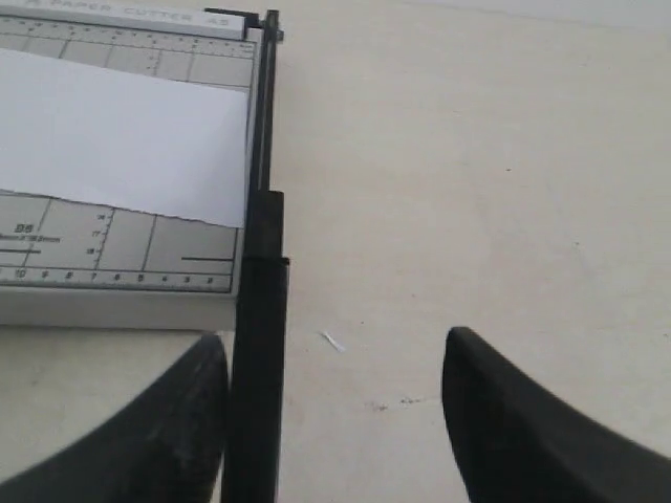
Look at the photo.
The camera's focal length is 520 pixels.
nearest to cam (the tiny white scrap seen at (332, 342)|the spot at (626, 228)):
The tiny white scrap seen at (332, 342)
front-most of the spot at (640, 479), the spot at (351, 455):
The spot at (640, 479)
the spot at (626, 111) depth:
456 mm
